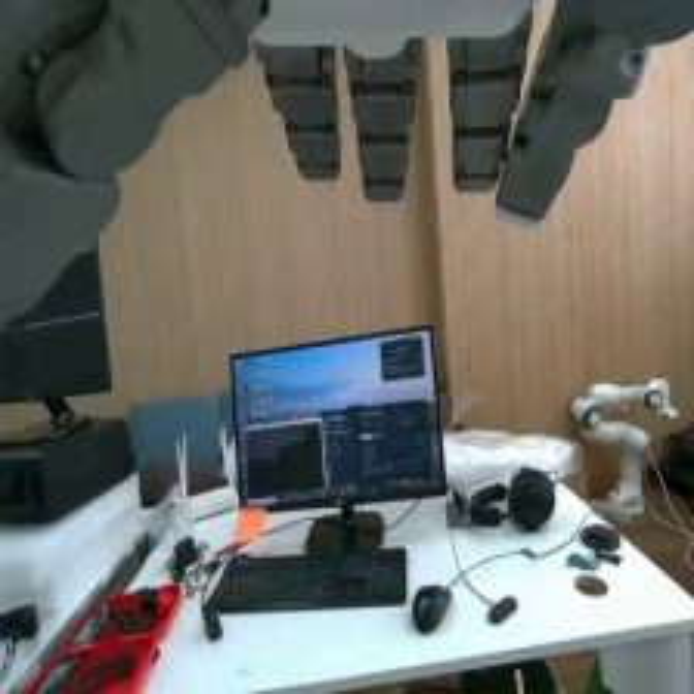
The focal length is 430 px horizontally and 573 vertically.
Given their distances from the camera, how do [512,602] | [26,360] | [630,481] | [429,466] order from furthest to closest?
1. [630,481]
2. [26,360]
3. [429,466]
4. [512,602]

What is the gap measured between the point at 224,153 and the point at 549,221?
6.976 feet

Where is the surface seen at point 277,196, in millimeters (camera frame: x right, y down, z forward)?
(-495, -752, 2838)

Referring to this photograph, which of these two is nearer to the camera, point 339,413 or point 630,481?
point 339,413

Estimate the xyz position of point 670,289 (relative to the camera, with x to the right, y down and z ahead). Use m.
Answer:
(2.089, -0.277, 2.752)

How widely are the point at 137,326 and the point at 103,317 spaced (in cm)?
178.1

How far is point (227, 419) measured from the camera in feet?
8.758

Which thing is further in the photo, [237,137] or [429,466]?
[237,137]

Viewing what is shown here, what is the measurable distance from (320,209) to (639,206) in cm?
206.1

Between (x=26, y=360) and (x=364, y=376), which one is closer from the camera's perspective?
(x=364, y=376)

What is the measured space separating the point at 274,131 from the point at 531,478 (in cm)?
239.9

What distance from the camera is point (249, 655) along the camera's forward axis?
2.668 feet

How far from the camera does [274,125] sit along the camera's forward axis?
2.813 m

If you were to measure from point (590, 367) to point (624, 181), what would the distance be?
91.7 cm

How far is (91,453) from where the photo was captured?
1203 mm

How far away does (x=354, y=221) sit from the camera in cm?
285.5

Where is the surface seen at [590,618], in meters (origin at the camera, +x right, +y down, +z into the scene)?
(0.440, 0.378, 0.776)

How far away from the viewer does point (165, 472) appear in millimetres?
2606

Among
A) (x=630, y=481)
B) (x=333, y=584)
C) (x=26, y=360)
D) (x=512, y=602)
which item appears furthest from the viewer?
(x=630, y=481)

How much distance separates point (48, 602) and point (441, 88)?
2538mm

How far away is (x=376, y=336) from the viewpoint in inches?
43.97

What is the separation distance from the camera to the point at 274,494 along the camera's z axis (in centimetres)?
113.8

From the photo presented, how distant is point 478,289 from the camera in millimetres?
2600
